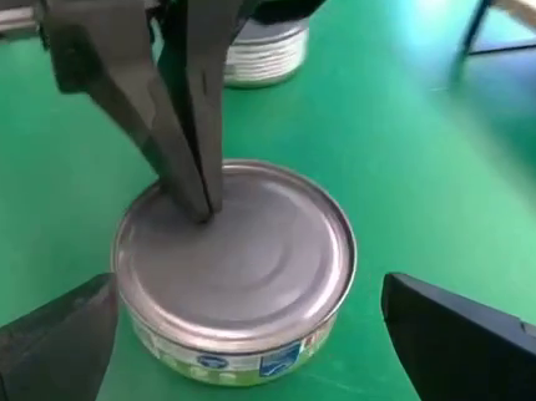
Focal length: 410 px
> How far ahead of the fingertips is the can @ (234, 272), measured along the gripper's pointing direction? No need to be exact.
3 centimeters.
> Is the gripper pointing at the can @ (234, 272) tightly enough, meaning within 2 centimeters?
Yes.
